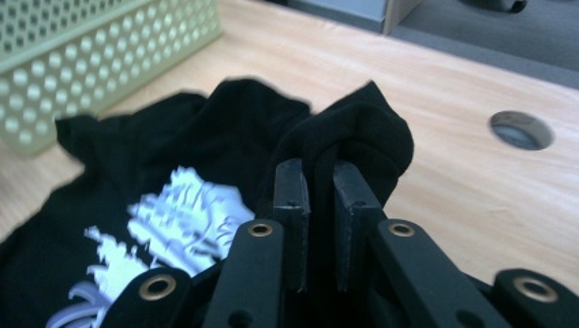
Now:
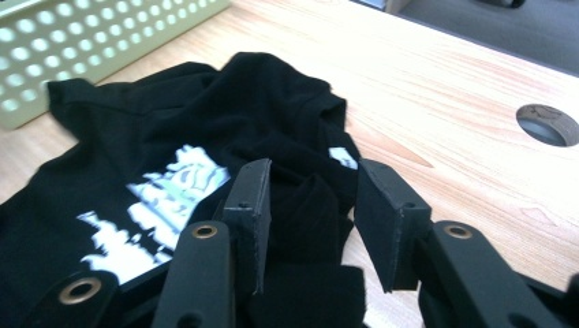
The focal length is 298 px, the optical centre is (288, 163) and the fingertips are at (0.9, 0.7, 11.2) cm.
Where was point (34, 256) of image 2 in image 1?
[46, 268]
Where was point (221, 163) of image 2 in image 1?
[210, 181]
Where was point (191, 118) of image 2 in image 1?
[183, 142]
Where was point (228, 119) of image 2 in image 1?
[216, 141]
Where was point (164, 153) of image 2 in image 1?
[160, 175]
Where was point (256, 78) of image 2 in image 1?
[240, 103]
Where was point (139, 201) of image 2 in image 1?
[136, 217]
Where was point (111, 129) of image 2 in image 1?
[113, 155]
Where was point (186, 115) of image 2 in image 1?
[178, 140]
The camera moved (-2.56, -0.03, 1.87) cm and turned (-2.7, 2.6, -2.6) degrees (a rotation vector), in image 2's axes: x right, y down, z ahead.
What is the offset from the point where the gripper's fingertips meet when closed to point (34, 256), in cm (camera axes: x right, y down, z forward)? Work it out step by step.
Match in image 1: (46, 268)
Lens distortion: small, but the parallax is too slight for a reliable depth
Depth by eye ≈ 18.3 cm
Right of the camera ≈ -15.8 cm
Down from the camera ≈ 5.8 cm
From the fingertips = (right, down, depth) - fingertips = (-15.8, 5.8, 18.3) - (0.9, 0.7, 11.2) = (-16.7, 5.1, 7.1) cm
Between the fingers? no
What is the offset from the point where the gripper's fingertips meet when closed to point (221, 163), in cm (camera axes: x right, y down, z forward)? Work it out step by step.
Match in image 1: (210, 181)
Lens distortion: small
Without the rotation = (210, 181) rotated by (2.7, -2.6, 2.6) degrees = (195, 163)
Shift in x = 195 - 221 = -26 px
Pixels from centre = 195 - 288 = -93 px
Depth = (focal length * move right - pixels from centre * move ahead) / shift = (298 * (-2.56) - (-93) * 1.87) / (-26) = (-762.88 - (-173.91)) / (-26) = -588.97 / (-26) = 22.7 cm
Right of the camera = (x - centre x) * depth / focal length = (221 - 288) * 22.7 / 298 = -5.1 cm
Down from the camera = (y - centre y) * depth / focal length = (163 - 163) * 22.7 / 298 = 0.0 cm
From the fingertips = (right, down, depth) - fingertips = (-5.1, 0.0, 22.7) - (0.9, 0.7, 11.2) = (-6.0, -0.7, 11.5) cm
Between the fingers? no
